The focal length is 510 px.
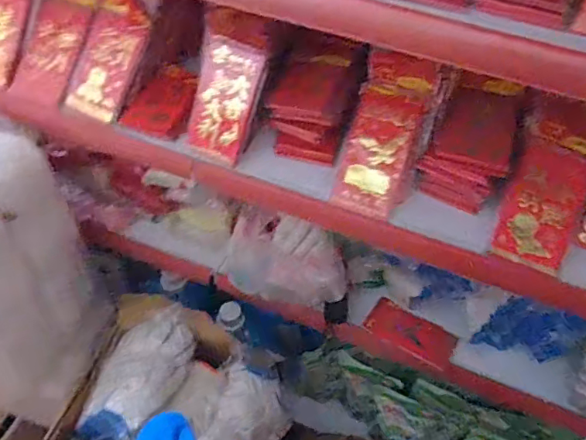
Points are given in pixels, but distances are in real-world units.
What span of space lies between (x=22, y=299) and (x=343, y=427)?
0.728 meters

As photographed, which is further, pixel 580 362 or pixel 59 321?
pixel 59 321

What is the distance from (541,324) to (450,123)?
368 mm

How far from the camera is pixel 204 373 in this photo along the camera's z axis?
0.930m

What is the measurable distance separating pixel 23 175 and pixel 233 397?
479 millimetres

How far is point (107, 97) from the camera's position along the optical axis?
0.788m

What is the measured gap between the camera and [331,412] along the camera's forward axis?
118.5cm

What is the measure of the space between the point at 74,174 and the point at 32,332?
1.028 ft

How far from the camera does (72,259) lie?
3.037 ft

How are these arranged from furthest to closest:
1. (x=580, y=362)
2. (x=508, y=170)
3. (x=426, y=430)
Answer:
(x=426, y=430)
(x=580, y=362)
(x=508, y=170)

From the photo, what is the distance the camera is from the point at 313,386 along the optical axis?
45.82 inches

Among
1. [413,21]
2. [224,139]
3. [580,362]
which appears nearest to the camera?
[413,21]

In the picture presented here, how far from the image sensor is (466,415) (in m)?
1.040

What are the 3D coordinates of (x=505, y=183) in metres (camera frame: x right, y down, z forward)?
(0.282, -0.048, 0.661)

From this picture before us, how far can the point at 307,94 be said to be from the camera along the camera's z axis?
0.758 metres

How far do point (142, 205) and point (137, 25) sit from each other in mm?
381

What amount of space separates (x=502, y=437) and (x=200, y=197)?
0.769m

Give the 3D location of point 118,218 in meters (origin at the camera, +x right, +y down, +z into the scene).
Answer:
(-0.349, -0.004, 1.052)

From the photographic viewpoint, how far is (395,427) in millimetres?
1124

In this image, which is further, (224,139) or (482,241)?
(224,139)

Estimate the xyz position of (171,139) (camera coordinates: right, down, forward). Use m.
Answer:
(-0.177, -0.119, 0.764)

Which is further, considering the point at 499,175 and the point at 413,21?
the point at 499,175

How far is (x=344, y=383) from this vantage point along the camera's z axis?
113.0 cm
